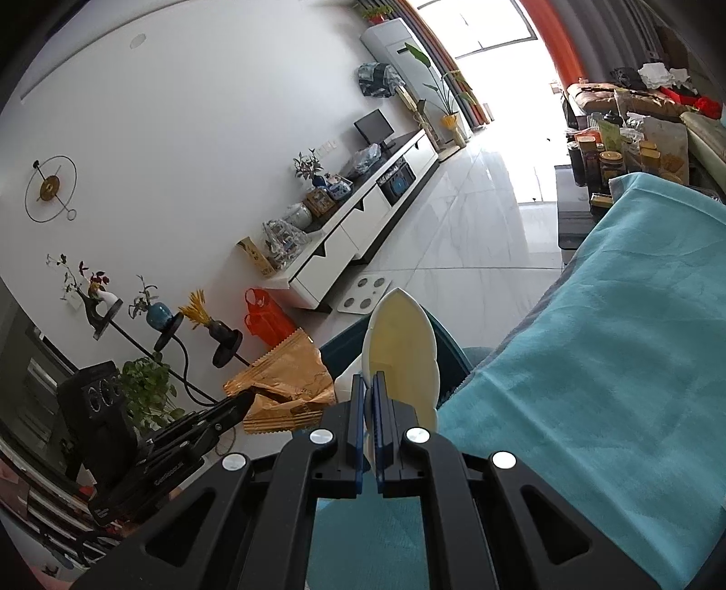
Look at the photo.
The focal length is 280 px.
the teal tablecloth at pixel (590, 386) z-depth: 0.1 meters.
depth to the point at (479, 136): 2.4 meters.
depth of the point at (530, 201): 1.3 meters.
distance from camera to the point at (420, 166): 2.2 meters.
